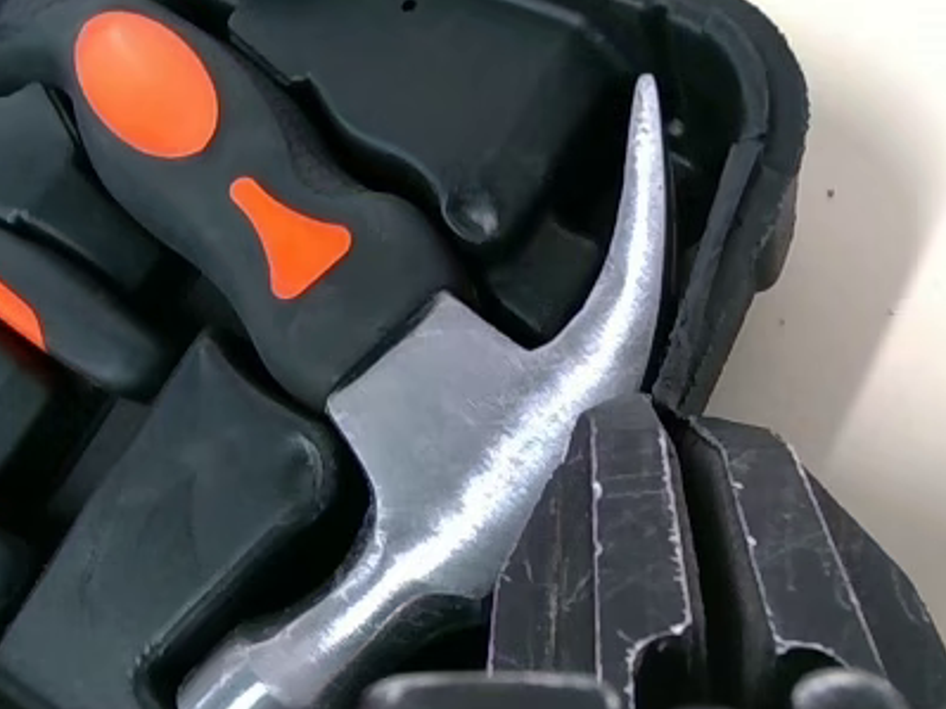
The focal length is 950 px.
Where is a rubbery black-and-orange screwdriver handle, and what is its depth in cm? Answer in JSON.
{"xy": [326, 264], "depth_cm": 13.0}
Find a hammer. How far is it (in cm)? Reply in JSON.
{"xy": [454, 413], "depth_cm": 11.2}
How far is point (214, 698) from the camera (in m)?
0.11
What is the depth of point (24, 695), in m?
0.12
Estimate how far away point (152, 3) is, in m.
0.16
